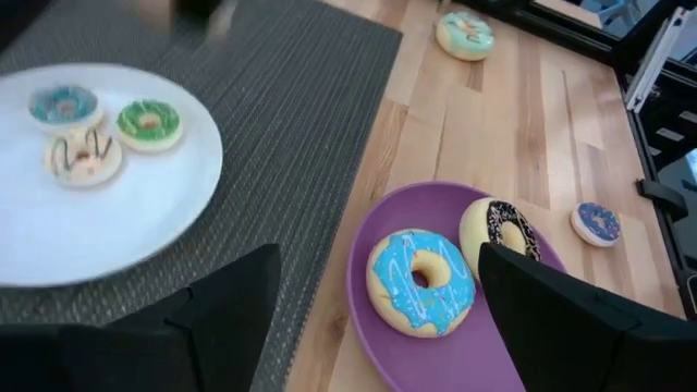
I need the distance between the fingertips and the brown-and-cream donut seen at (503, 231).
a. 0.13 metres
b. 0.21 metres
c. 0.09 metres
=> b. 0.21 metres
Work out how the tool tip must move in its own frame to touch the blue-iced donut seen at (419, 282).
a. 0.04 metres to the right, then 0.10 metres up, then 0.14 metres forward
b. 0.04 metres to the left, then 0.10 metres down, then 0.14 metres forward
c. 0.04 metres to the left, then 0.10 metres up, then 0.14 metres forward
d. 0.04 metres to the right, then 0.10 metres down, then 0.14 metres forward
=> d. 0.04 metres to the right, then 0.10 metres down, then 0.14 metres forward
